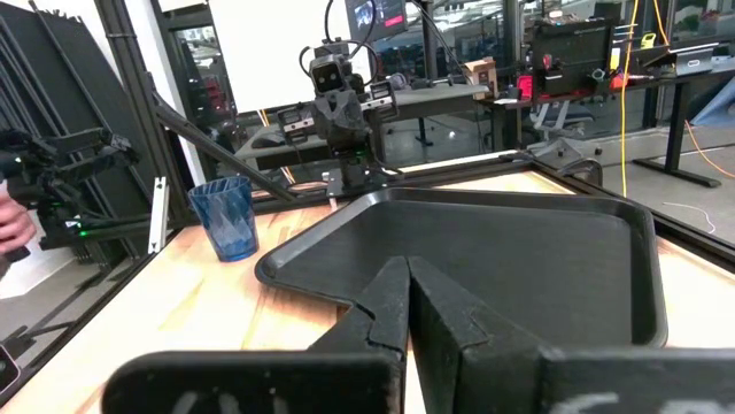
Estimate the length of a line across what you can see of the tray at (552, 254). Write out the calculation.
True span ≈ 46.7 cm
Opposite edges: (261, 257), (660, 274)
Span in the image = sqrt((660 - 261)^2 + (274 - 257)^2) = 399 px
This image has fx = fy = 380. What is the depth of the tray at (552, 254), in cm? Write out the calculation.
Depth = focal length * true span / span in the image = 380 * 46.7 / 399 = 44.5 cm
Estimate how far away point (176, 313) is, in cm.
45.9
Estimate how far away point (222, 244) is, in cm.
55.8
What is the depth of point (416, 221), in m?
0.611
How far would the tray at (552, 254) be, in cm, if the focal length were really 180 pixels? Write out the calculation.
Depth = focal length * true span / span in the image = 180 * 46.7 / 399 = 21.1 cm
